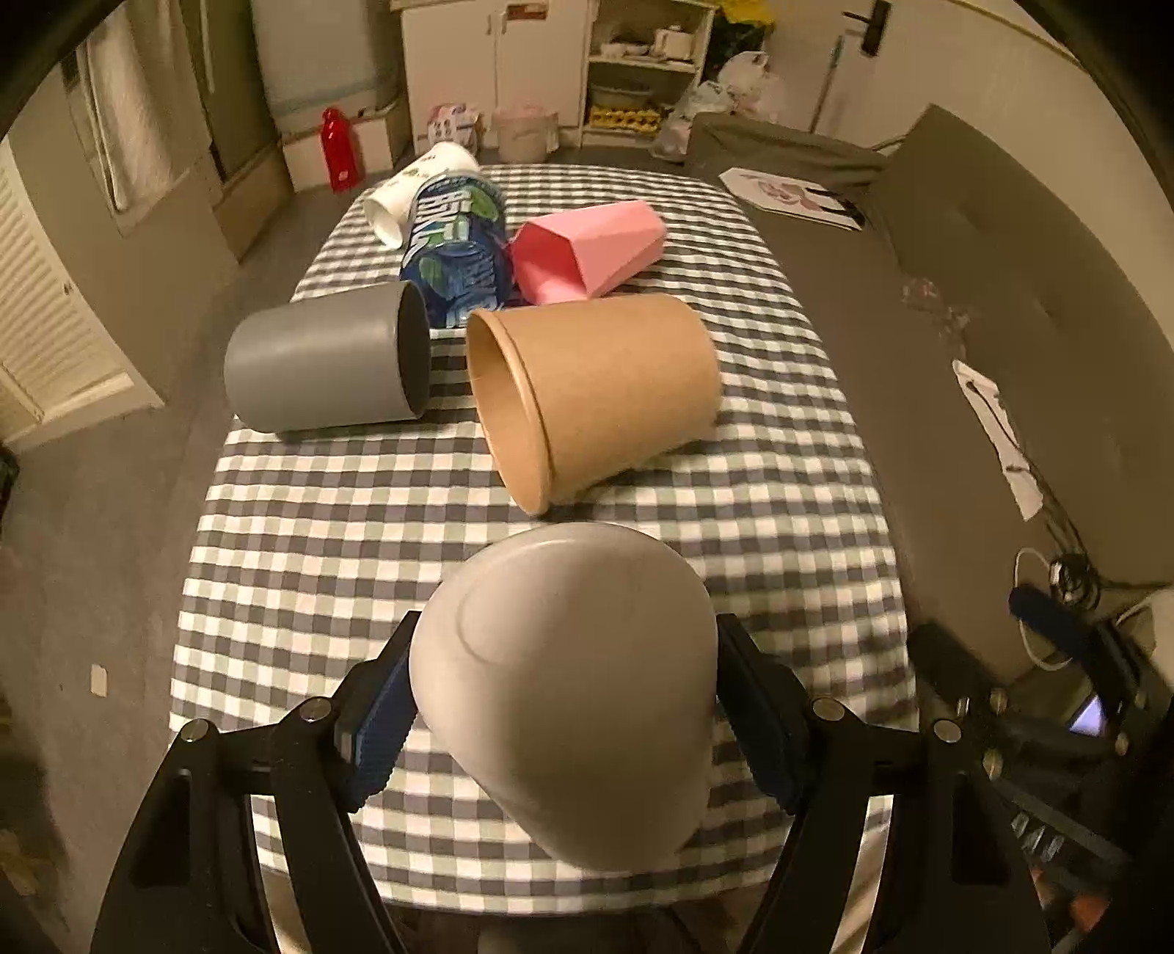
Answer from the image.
Q: Can you estimate how wide the brown paper cup actually is, in mm? Digits only.
A: 69
Q: Distance of the brown paper cup at (580, 389) relative to the red bottle at (340, 150), in mm? Digits only.
A: 1876
Q: Please tell me the depth of the brown paper cup as seen from the camera. (in mm) Digits only.
A: 149
